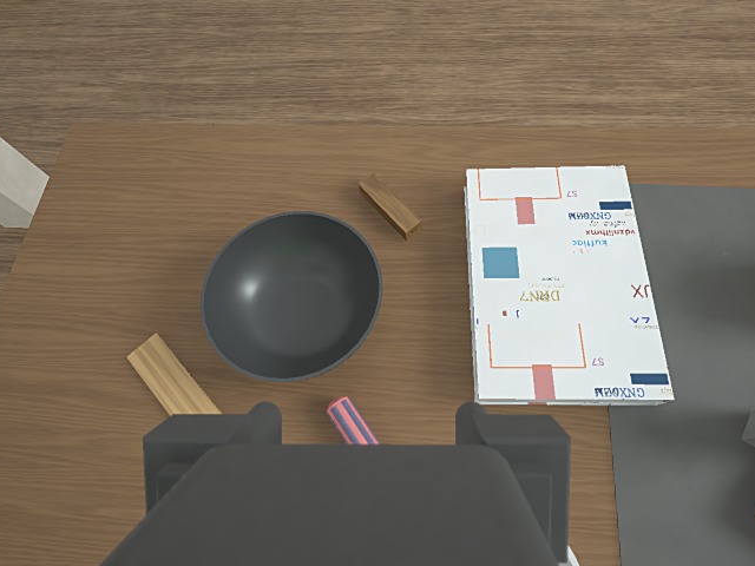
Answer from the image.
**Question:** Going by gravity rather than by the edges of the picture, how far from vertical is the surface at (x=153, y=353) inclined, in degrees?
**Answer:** Approximately 90°

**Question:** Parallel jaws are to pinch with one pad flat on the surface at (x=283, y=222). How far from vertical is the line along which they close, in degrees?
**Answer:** Approximately 74°

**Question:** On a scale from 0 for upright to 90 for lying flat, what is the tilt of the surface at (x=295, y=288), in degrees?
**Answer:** Approximately 89°

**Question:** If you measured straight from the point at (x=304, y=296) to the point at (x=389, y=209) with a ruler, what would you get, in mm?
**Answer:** Approximately 117 millimetres

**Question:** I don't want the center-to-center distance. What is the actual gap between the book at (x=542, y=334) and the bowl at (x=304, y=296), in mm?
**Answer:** Approximately 79 millimetres

